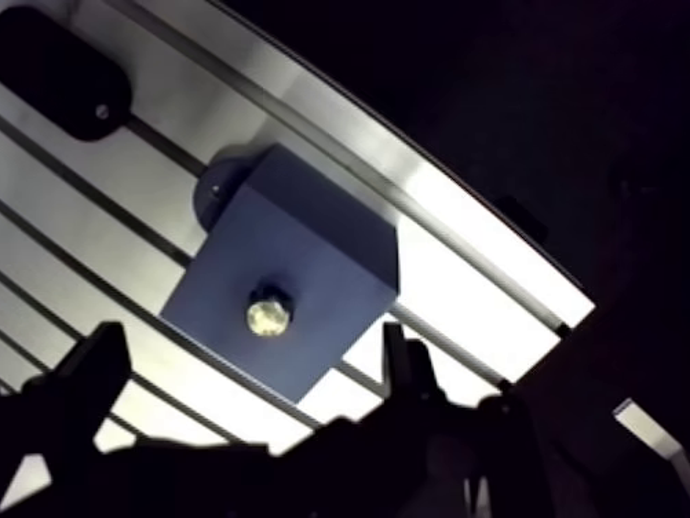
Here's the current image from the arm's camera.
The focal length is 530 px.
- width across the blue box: 7 cm
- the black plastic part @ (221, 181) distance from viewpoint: 25 cm
